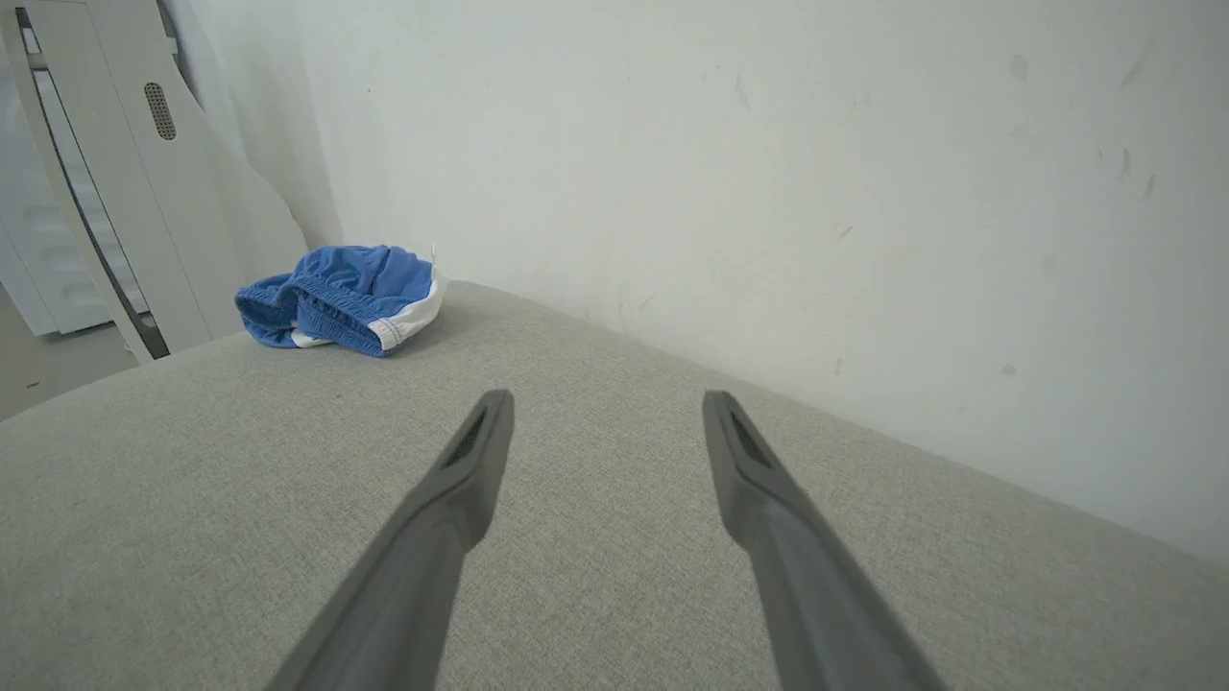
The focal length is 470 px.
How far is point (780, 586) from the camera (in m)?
0.067
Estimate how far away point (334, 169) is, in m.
0.942
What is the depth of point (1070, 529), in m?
0.284
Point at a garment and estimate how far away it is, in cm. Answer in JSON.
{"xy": [341, 297], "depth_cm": 39.1}
